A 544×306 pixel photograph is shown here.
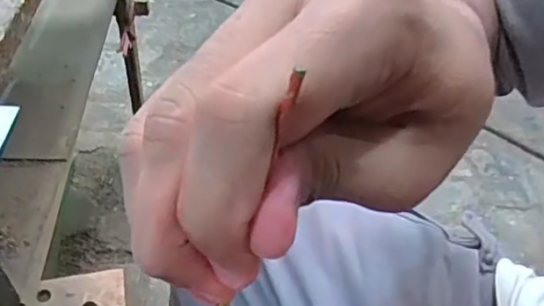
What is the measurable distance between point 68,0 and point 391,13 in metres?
0.953

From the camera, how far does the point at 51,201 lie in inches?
27.37

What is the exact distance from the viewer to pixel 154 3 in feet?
5.456

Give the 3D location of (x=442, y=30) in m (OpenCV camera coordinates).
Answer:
(0.039, -0.028, 0.137)

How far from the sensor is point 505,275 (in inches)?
19.33

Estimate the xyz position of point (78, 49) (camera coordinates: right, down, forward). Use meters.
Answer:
(-0.310, -0.166, 0.889)

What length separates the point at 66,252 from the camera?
1.051 m

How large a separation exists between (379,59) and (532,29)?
228 mm

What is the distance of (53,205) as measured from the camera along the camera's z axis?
69.4 centimetres

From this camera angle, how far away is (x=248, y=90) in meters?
0.106

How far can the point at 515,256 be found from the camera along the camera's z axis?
1.129 metres

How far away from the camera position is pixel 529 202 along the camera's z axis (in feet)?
4.077

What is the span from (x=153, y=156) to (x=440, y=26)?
0.236ft

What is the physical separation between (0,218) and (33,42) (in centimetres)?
33.9

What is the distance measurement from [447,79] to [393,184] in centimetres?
2.7

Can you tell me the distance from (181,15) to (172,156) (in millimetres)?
1593

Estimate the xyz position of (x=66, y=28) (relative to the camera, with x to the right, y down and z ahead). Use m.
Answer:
(-0.343, -0.208, 0.923)

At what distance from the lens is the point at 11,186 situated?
70.1cm
